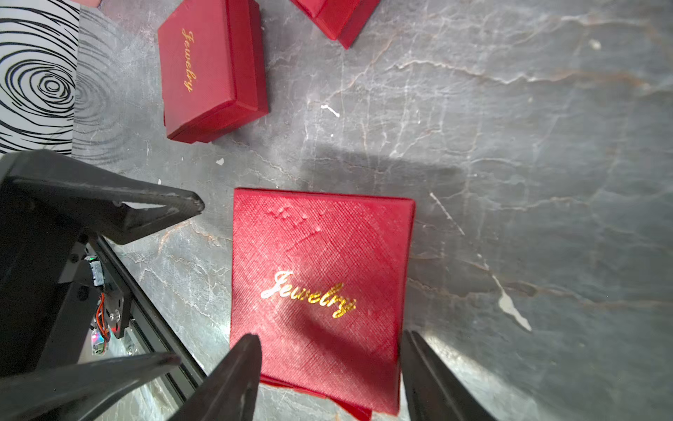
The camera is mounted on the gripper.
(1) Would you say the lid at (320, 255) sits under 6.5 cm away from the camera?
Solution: No
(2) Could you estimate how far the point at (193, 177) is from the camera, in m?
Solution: 0.232 m
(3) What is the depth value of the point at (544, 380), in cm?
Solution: 9.7 cm
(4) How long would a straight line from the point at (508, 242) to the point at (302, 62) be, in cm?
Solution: 15.4 cm
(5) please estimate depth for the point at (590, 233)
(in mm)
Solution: 89 mm
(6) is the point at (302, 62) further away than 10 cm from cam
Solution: Yes
